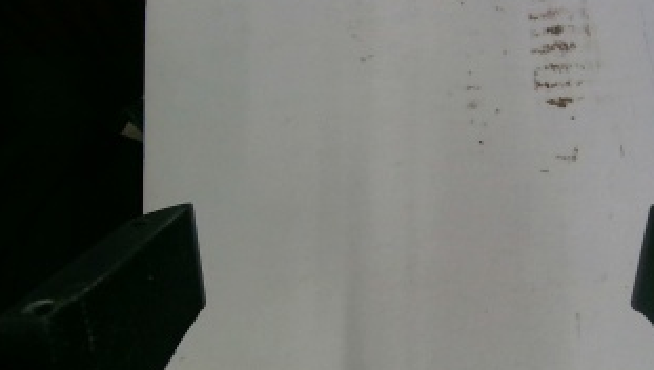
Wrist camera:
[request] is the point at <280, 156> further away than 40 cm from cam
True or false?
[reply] false
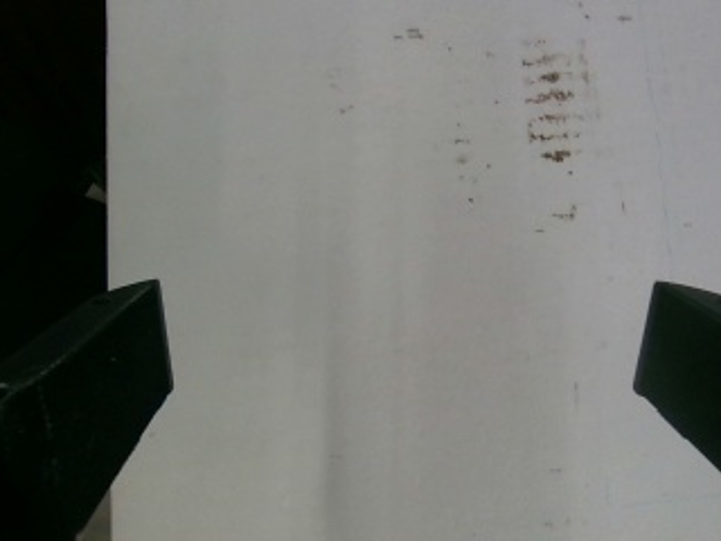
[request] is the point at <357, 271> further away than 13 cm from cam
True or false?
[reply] true
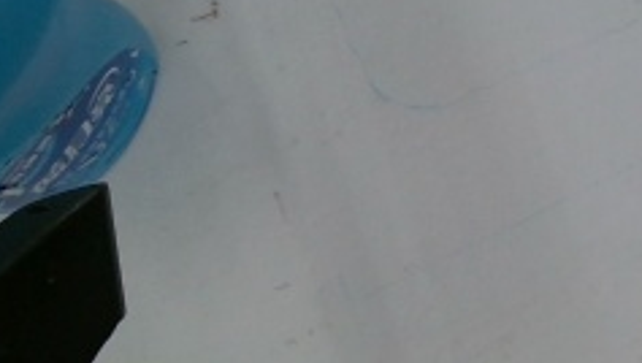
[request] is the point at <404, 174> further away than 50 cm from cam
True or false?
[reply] false
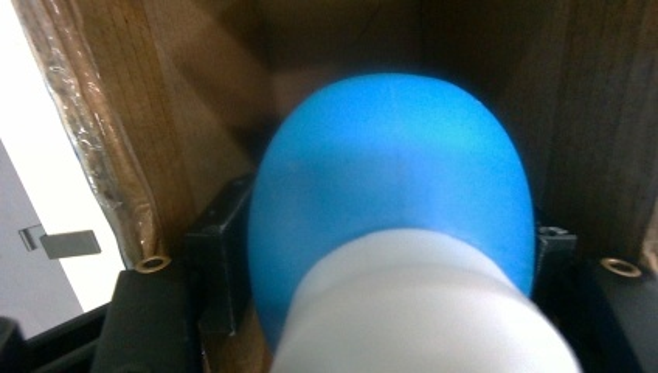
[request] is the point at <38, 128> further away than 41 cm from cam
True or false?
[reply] false
